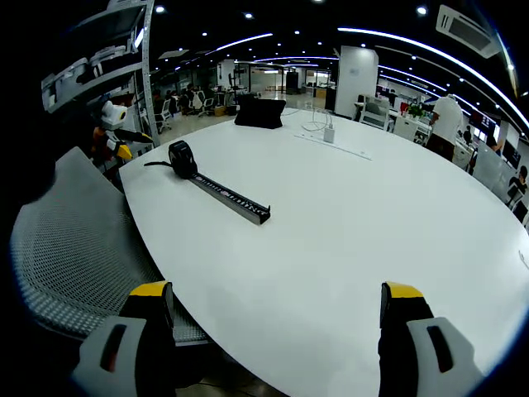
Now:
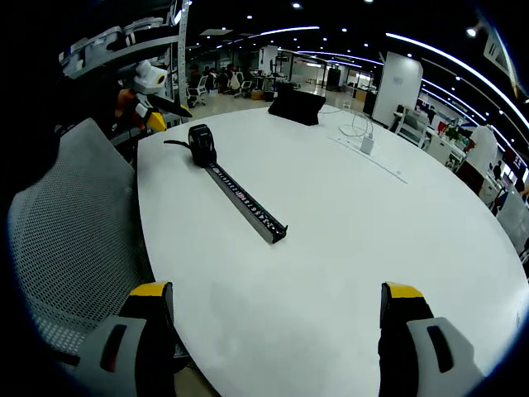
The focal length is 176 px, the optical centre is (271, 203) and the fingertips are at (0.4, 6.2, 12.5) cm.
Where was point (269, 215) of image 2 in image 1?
[252, 202]
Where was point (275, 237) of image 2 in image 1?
[262, 218]
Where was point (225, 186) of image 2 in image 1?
[210, 189]
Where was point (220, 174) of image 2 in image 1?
[203, 181]
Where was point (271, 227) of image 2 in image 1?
[256, 210]
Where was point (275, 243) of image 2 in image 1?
[262, 224]
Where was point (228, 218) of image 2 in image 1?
[216, 213]
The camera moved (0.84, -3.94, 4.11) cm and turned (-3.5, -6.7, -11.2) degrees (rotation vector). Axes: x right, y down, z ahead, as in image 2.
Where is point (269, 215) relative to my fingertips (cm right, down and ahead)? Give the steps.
Same point in image 1: (252, 202)
Lens distortion: small
With the camera's turn undone = (252, 202) rotated by (3.5, 6.7, 11.2) degrees = (274, 190)
Disparity in y = 190 - 215 = -25 px
Pixels from centre = 190 - 203 = -13 px
Depth = (focal length × move down - pixels from centre × move ahead) / disparity = (176 × (-3.94) - (-13) × 4.11) / (-25) = (-693.44 - (-53.43)) / (-25) = -640.01 / (-25) = 25.6 cm
Right of the camera = (x - centre x) × depth / focal length = (269 - 271) × 25.6 / 176 = -0.3 cm
Down from the camera = (y - centre y) × depth / focal length = (215 - 203) × 25.6 / 176 = 1.7 cm
Offset = (right, down, depth) - fingertips = (-0.3, 1.7, 25.6) - (0.4, 6.2, 12.5) = (-0.7, -4.5, 13.1) cm
Between the fingers? no
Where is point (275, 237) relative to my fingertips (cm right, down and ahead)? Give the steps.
Same point in image 1: (262, 218)
Lens distortion: small
With the camera's turn undone = (262, 218) rotated by (3.5, 6.7, 11.2) degrees = (281, 207)
Disparity in y = 207 - 237 = -30 px
Pixels from centre = 207 - 203 = 4 px
Depth = (focal length × move down - pixels from centre × move ahead) / disparity = (176 × (-3.94) - 4 × 4.11) / (-30) = (-693.44 - 16.44) / (-30) = -709.88 / (-30) = 23.7 cm
Right of the camera = (x - centre x) × depth / focal length = (275 - 271) × 23.7 / 176 = 0.5 cm
Down from the camera = (y - centre y) × depth / focal length = (237 - 203) × 23.7 / 176 = 4.6 cm
Offset = (right, down, depth) - fingertips = (0.5, 4.6, 23.7) - (0.4, 6.2, 12.5) = (0.1, -1.6, 11.2) cm
Between the fingers? no
